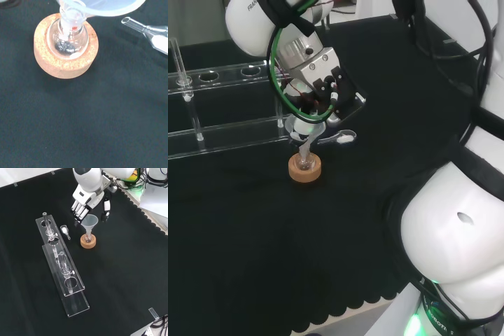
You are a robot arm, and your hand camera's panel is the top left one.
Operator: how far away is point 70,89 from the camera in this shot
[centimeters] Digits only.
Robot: 27.2
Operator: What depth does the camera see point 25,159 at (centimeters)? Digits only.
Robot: 23.4
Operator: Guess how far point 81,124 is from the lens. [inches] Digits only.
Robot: 10.3
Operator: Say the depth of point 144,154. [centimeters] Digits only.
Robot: 26.6
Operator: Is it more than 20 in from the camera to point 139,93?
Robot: no
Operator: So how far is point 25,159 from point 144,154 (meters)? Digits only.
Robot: 0.142
